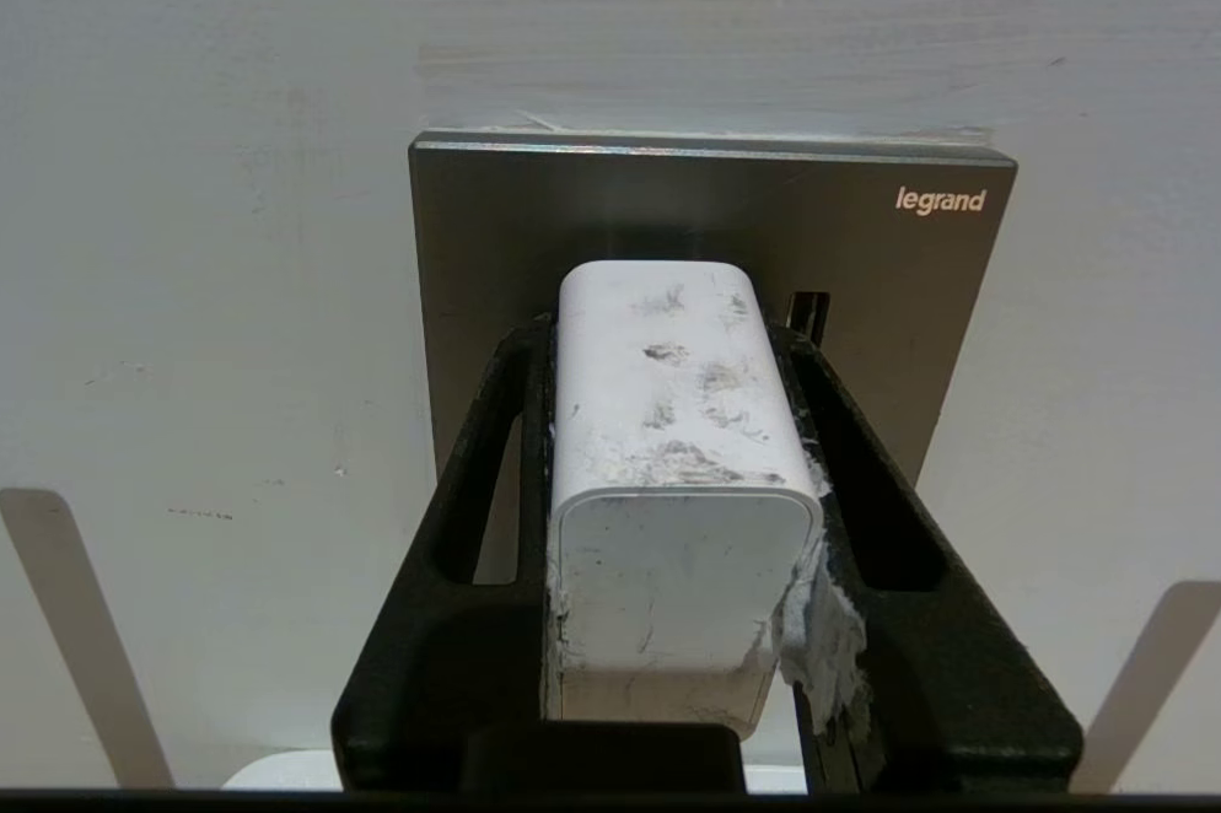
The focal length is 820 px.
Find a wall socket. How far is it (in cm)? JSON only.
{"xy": [880, 262], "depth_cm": 12.1}
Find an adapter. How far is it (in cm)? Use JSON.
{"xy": [674, 483], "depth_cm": 8.3}
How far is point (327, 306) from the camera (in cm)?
13.6
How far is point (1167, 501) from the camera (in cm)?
15.2
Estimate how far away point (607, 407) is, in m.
0.09
